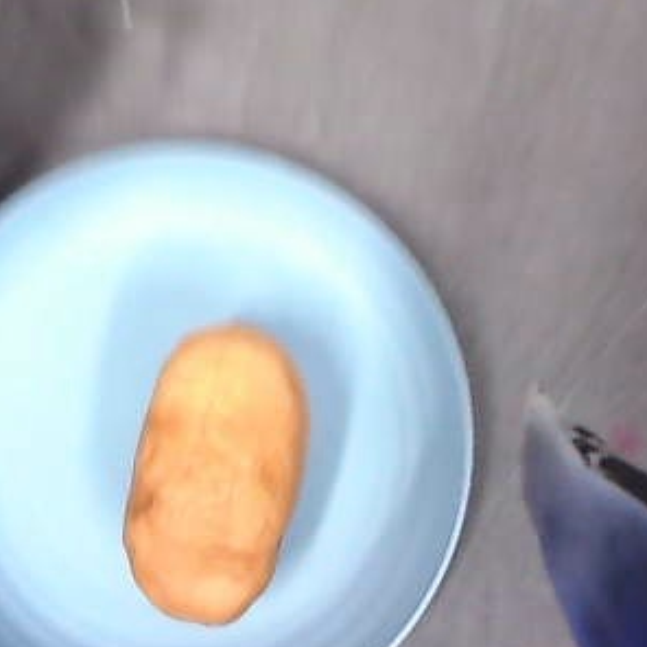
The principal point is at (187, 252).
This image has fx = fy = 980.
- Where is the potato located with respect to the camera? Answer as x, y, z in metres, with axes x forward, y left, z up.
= [0.297, -0.010, -0.061]
